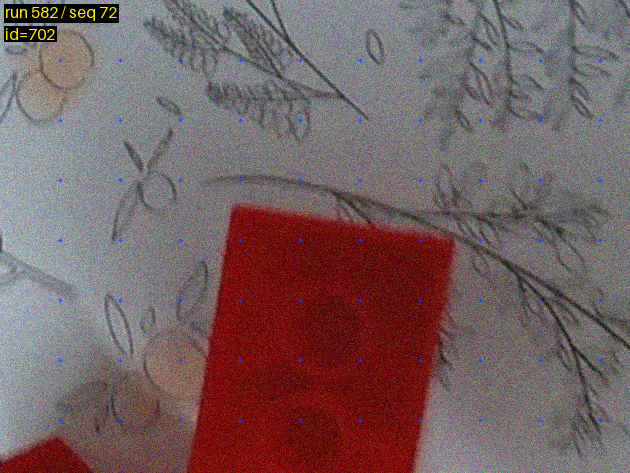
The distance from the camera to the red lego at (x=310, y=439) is 12 cm.
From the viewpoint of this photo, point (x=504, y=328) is 14 cm away.
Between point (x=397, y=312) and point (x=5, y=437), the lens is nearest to point (x=397, y=312).
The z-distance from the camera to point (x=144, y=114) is 15 cm.
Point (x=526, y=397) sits 14 cm from the camera.
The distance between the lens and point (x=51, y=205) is 15 cm.
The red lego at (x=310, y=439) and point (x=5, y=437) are 6 cm apart.
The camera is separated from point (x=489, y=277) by 14 cm.
